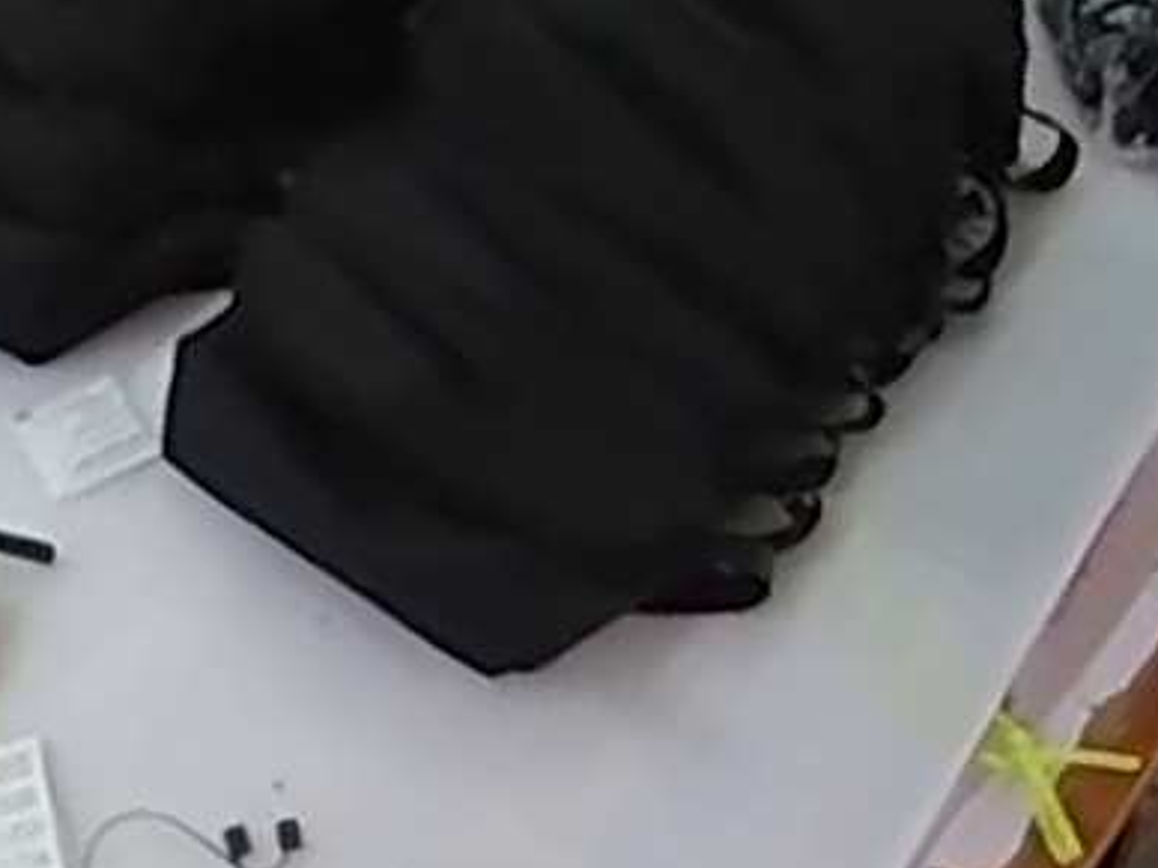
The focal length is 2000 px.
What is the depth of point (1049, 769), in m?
0.64
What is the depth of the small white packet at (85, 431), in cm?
70.1
